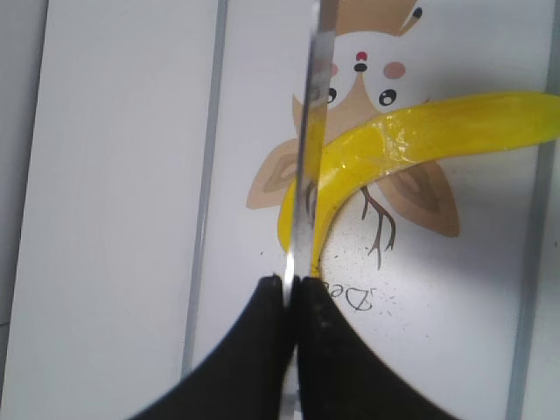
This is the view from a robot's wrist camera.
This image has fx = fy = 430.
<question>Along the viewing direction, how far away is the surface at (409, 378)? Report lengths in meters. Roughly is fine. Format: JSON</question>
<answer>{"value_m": 0.27}</answer>
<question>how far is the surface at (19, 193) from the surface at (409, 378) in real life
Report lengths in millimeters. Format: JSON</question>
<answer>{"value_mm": 373}</answer>
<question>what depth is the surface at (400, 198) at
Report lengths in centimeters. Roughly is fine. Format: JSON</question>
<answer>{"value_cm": 27}</answer>
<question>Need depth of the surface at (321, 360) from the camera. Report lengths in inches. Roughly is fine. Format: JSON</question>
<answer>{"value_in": 3}</answer>
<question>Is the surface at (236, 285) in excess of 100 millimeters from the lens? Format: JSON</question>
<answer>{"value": true}</answer>
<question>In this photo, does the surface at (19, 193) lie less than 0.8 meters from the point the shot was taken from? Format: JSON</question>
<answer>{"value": true}</answer>
